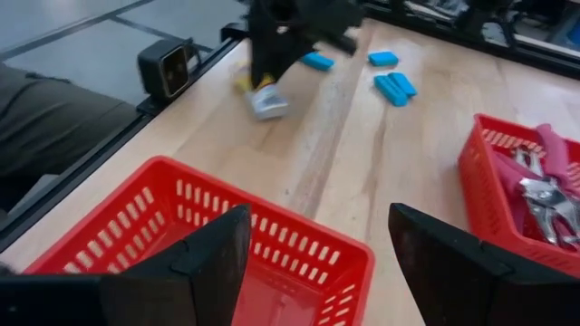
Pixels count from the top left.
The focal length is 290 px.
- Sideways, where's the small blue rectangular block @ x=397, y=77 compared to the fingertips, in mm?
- 141mm right.
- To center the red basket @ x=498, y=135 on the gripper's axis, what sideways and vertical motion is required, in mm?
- 203mm right, 21mm down.
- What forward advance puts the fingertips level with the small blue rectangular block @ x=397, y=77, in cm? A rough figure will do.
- 34cm.
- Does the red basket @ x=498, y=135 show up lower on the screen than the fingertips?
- No.
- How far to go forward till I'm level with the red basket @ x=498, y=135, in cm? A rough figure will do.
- 19cm.
